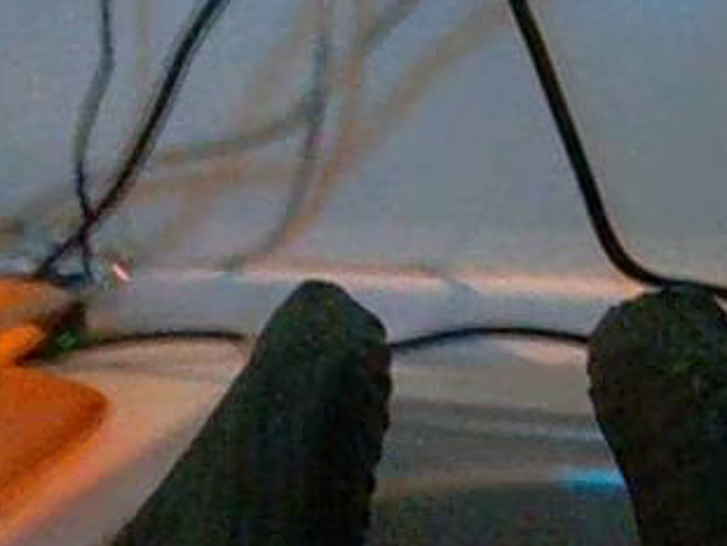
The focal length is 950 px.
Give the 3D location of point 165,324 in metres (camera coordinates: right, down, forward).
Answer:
(-0.099, 0.026, 0.477)

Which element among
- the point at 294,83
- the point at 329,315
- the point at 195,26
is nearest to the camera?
the point at 329,315

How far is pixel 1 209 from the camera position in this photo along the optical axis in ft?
1.650

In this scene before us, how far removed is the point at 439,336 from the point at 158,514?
1.193ft

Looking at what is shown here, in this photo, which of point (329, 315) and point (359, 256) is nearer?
point (329, 315)

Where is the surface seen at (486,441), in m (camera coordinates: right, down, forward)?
(0.046, 0.063, 0.350)

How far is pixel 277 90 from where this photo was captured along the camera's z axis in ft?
1.423

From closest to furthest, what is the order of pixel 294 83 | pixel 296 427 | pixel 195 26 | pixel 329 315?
pixel 296 427 < pixel 329 315 < pixel 195 26 < pixel 294 83

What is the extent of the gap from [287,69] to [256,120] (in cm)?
2.9

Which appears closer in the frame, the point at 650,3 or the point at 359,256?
the point at 650,3

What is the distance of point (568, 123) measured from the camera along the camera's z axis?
325 mm

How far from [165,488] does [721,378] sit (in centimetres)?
4.7

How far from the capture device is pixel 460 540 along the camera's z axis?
332 millimetres

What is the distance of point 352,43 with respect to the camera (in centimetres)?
41.6

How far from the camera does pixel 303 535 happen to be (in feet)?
0.225

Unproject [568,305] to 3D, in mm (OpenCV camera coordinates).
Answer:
(91, 15, 412)

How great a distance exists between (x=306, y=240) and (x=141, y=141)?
102 millimetres

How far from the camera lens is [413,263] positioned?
443 millimetres

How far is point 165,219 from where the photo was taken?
0.478 meters

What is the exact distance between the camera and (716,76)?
1.226ft

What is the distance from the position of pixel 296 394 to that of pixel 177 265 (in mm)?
410

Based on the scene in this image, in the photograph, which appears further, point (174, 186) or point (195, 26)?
point (174, 186)

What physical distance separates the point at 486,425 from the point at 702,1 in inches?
7.57
